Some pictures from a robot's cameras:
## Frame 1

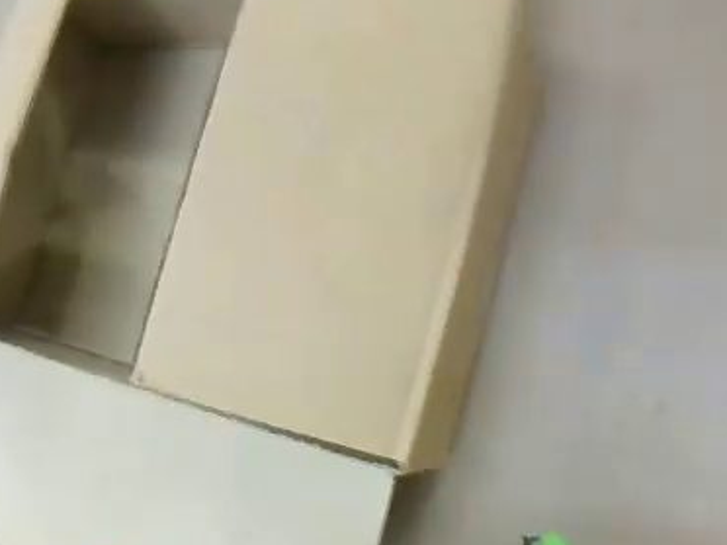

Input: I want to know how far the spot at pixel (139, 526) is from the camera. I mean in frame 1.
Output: Approximately 34.1 centimeters
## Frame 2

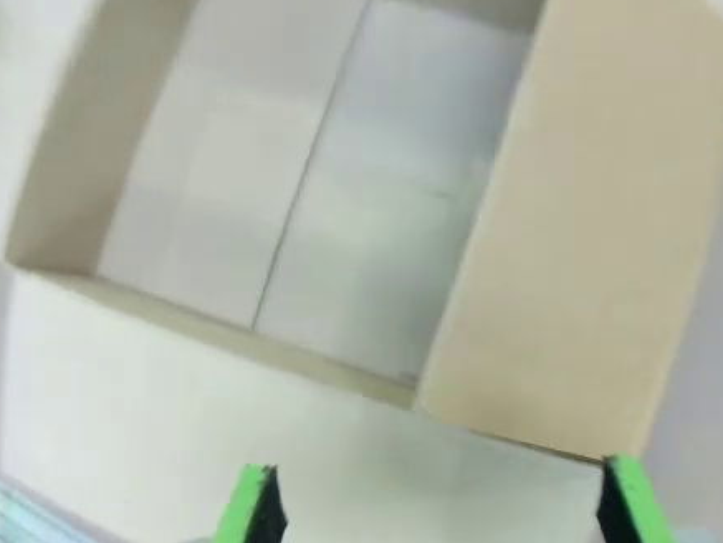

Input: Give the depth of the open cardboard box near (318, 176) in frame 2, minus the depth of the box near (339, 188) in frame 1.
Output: 8.3 centimeters
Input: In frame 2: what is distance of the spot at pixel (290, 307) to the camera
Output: Approximately 38.6 centimeters
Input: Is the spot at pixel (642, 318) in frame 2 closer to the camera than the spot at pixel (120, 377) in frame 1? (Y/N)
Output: Y
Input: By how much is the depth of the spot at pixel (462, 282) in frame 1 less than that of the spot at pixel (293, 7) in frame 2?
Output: 8.5 centimeters
